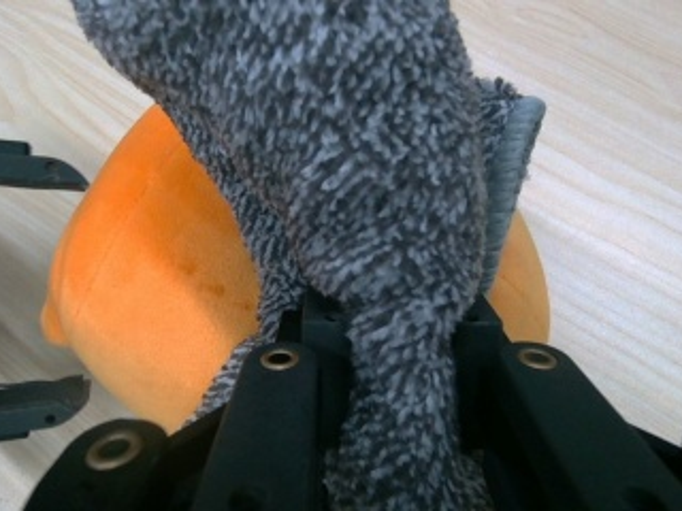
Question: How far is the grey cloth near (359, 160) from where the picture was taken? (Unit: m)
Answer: 0.072 m

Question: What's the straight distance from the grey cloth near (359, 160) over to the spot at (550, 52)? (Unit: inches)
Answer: 8.0 in

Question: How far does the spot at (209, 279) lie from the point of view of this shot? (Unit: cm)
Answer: 10.3 cm

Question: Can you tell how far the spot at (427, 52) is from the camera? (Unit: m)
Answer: 0.070 m

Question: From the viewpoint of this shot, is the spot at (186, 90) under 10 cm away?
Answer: yep

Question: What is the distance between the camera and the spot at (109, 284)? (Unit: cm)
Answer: 10.9 cm

